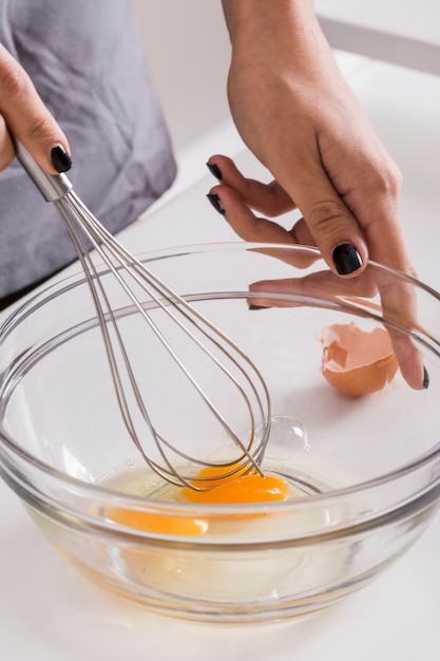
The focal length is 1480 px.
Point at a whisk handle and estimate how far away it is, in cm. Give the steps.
Location: (41, 176)
Opposite edges: (13, 140), (62, 196)
Apparent size = sqrt((62 - 13)^2 + (196 - 140)^2) = 74 px
Real size: about 3.2 cm
Depth = focal length * real size / apparent size = 1480 * 3.2 / 74 = 64.0 cm
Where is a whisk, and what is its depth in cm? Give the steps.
Location: (183, 334)
Opposite edges: (15, 140), (243, 473)
Apparent size = sqrt((243 - 15)^2 + (473 - 140)^2) = 404 px
Real size: about 18.7 cm
Depth = focal length * real size / apparent size = 1480 * 18.7 / 404 = 68.5 cm
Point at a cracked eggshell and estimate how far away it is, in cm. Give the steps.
Location: (357, 359)
Opposite edges: (319, 336), (391, 379)
Apparent size = sqrt((391 - 319)^2 + (379 - 336)^2) = 84 px
Real size: about 4.0 cm
Depth = focal length * real size / apparent size = 1480 * 4.0 / 84 = 70.5 cm
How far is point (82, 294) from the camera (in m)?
0.696
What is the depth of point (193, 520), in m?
0.539
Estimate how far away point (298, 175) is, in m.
0.727
